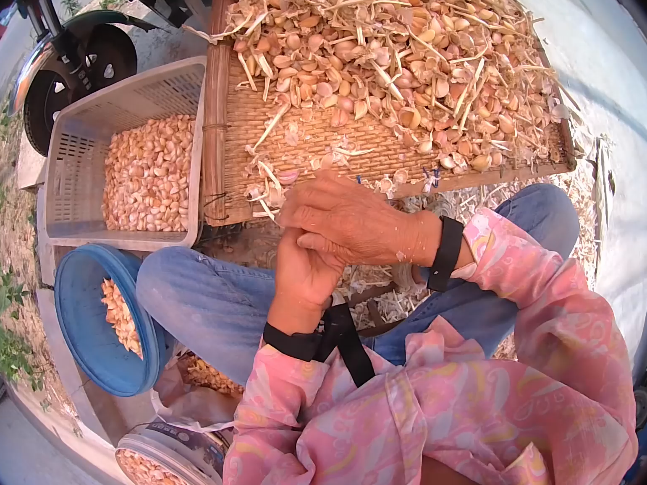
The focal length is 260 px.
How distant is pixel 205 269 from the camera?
35.4cm

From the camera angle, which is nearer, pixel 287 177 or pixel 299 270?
pixel 299 270

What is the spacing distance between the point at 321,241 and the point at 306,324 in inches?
3.69

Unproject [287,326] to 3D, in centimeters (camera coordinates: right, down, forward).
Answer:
(-3.9, 8.9, 26.4)

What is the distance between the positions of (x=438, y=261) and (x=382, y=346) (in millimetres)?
171

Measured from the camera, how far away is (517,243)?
0.223 meters

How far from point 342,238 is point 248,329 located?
0.203m

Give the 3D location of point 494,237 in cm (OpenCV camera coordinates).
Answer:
(17.7, -0.6, 22.6)

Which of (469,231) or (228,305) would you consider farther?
(228,305)

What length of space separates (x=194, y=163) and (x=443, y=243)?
36.6 cm

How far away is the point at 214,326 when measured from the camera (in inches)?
12.56

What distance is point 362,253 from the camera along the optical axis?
23.7 centimetres

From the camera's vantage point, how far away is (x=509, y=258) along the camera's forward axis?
0.212m

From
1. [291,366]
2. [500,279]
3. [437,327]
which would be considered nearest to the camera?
[500,279]

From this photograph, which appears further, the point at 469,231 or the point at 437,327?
the point at 437,327

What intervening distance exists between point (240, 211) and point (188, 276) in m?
0.120

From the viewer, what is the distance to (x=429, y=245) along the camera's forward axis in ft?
0.769

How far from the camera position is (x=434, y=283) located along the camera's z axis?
0.241 metres

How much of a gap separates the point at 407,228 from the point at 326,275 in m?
0.100

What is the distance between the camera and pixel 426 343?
284mm

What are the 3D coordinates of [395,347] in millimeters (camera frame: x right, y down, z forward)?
(101, 146, 330)

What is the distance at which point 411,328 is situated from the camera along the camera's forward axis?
35.1 cm

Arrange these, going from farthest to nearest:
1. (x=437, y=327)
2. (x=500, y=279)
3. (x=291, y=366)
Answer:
(x=437, y=327), (x=291, y=366), (x=500, y=279)
